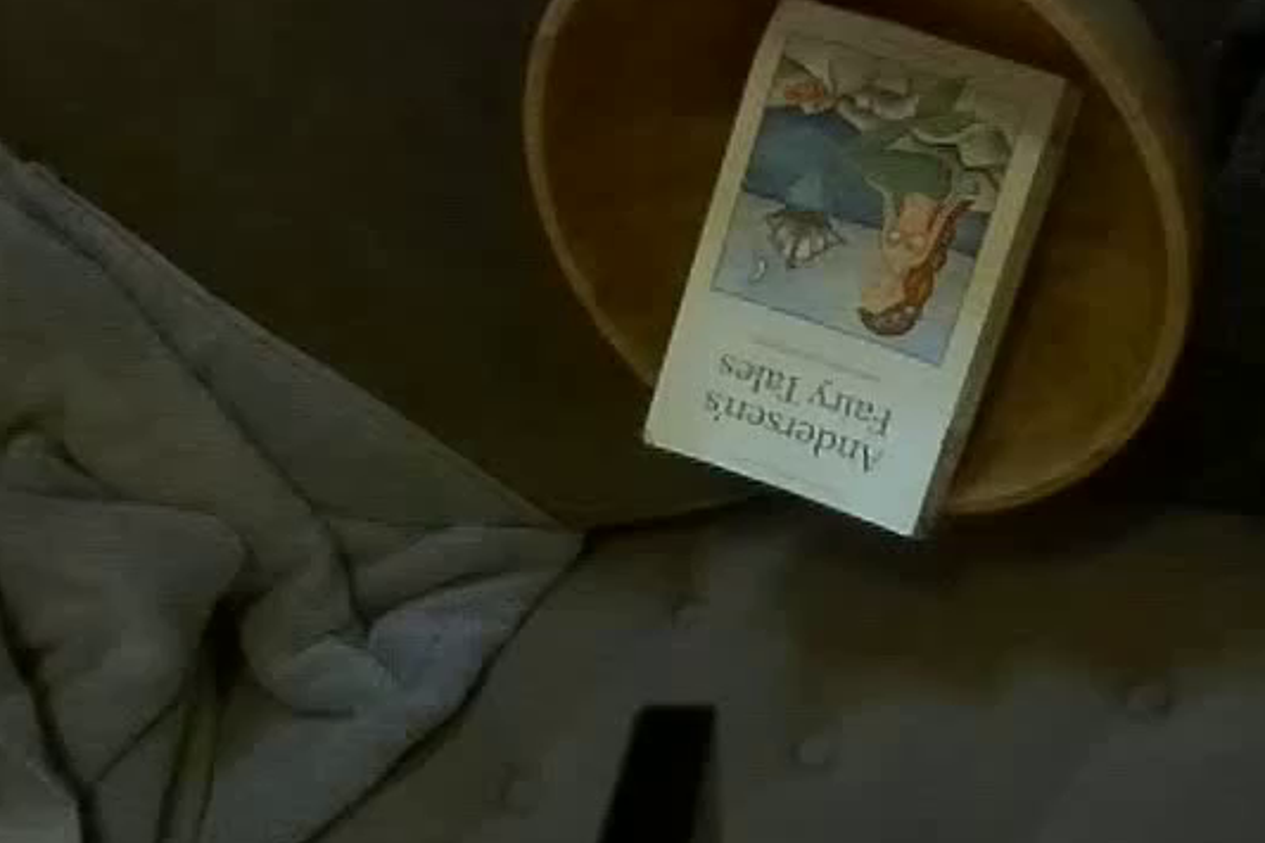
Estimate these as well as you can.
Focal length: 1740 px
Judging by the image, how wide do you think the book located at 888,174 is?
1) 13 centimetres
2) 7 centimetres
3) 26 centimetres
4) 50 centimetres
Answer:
1
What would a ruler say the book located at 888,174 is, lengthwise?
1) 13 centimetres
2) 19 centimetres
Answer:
2
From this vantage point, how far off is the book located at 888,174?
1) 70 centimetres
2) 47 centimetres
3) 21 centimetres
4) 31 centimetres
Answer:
1
